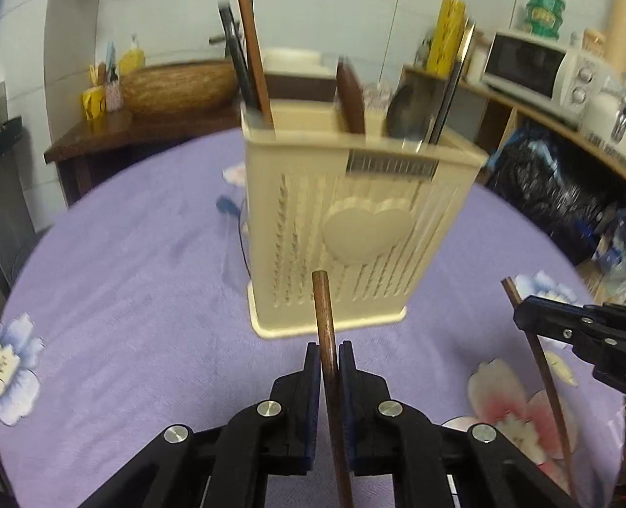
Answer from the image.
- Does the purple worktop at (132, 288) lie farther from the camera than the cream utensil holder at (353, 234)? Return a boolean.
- True
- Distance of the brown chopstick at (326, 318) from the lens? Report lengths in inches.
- 4.9 in
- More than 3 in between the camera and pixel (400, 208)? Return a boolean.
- True
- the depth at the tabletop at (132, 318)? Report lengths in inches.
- 8.5 in
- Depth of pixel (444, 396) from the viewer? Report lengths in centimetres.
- 19.7 cm
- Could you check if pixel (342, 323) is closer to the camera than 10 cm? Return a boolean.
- False
